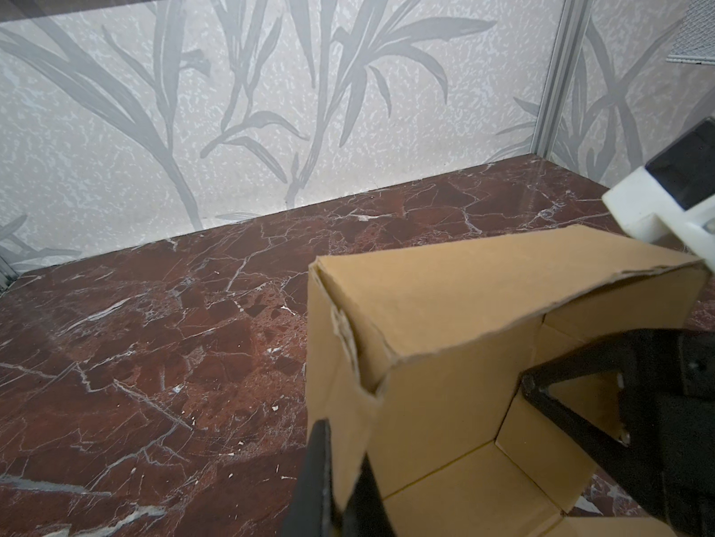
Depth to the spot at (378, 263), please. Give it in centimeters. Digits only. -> 9.9
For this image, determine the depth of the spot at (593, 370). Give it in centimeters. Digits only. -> 15.3
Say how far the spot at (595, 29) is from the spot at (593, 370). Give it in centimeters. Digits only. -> 71.5
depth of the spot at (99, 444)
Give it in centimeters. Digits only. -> 29.2
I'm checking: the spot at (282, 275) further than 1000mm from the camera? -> no
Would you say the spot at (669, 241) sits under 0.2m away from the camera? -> yes
